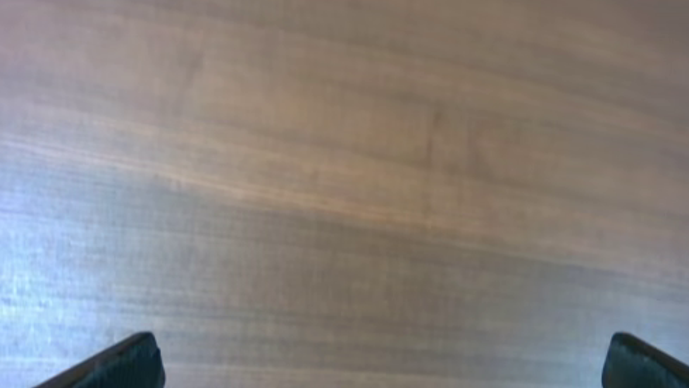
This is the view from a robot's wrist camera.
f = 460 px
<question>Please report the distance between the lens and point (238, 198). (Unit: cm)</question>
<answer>27.2 centimetres.</answer>
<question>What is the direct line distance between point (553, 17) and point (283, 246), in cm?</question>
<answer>32.8 centimetres.</answer>
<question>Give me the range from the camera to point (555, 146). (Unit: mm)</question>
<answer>338 millimetres.</answer>
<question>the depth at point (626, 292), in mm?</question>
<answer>295 millimetres.</answer>
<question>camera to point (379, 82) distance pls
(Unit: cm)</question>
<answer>33.1 centimetres.</answer>
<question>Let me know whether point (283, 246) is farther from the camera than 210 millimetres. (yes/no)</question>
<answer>Yes.</answer>
